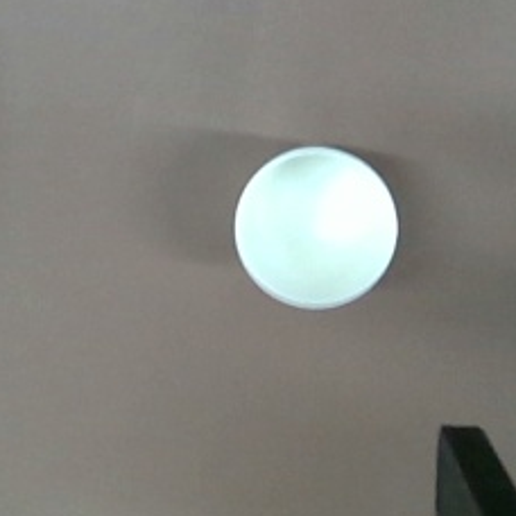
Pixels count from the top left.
A gripper closing on the white cup at x=313, y=211 needs an opening of about 8 centimetres.
